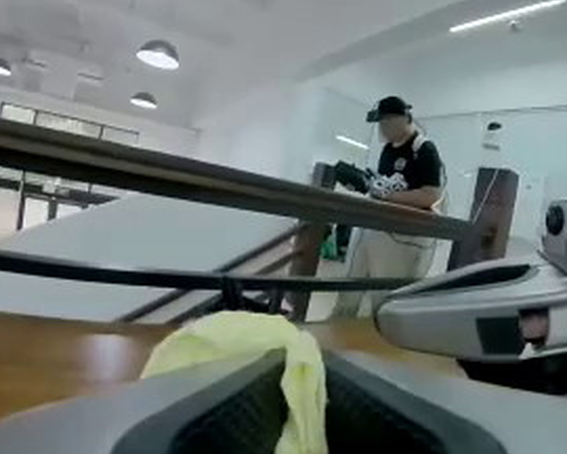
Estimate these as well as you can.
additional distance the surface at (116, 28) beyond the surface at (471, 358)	4.17 metres
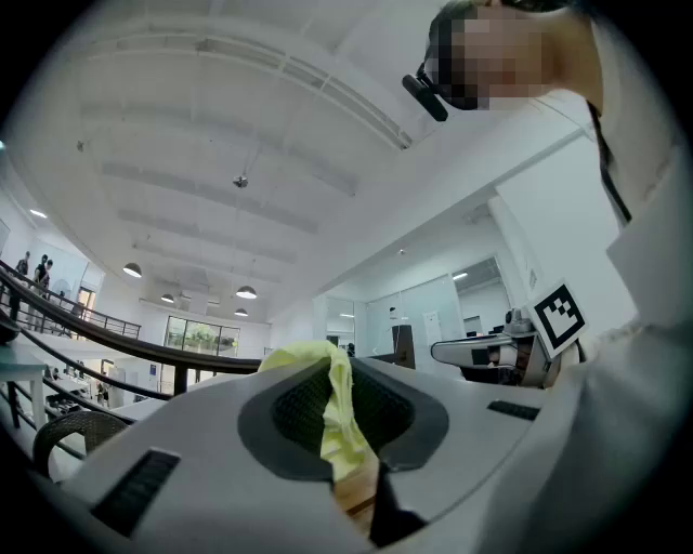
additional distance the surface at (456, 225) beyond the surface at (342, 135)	1.25 metres
